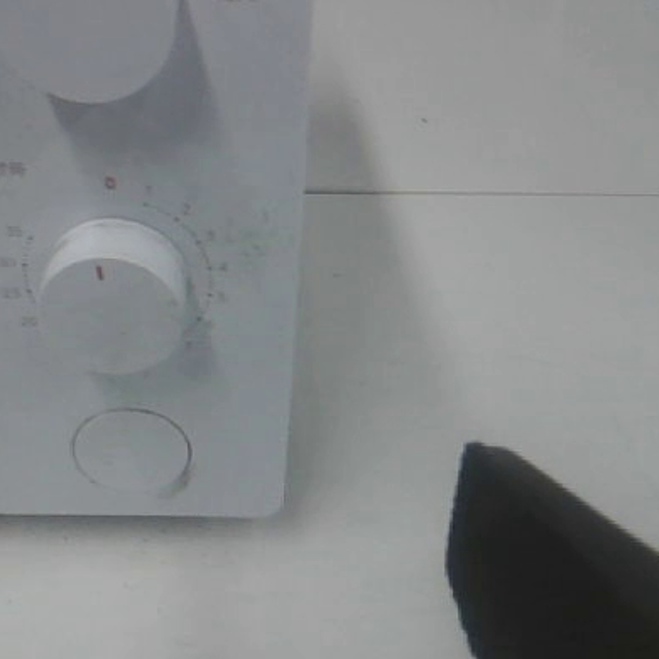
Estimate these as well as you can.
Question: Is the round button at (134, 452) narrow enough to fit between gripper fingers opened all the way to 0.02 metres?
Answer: Nope.

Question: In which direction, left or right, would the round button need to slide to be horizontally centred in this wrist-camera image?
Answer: Right.

